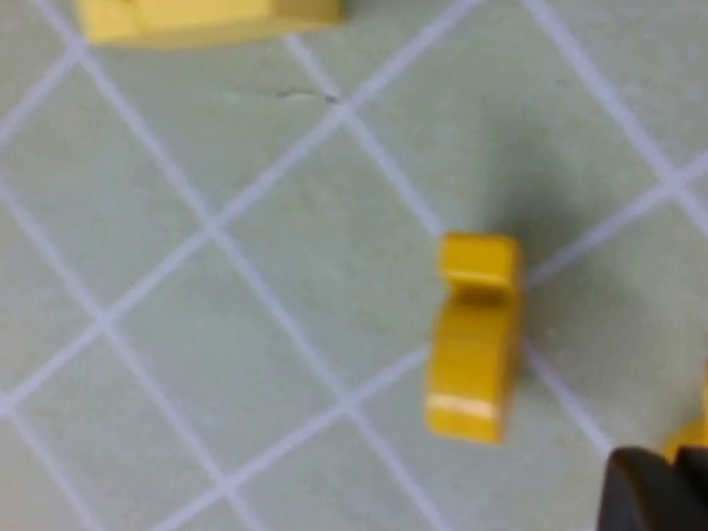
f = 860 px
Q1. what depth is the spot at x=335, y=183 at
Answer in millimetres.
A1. About 172 millimetres

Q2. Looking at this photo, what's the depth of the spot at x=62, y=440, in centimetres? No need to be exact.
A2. About 21 centimetres

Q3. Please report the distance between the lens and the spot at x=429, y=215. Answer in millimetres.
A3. About 168 millimetres

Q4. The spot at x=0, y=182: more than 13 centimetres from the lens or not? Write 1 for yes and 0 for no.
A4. 1

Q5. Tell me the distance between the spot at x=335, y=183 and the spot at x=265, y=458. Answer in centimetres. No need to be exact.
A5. About 6 centimetres

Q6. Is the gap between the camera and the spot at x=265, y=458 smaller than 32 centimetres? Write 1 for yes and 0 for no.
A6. 1

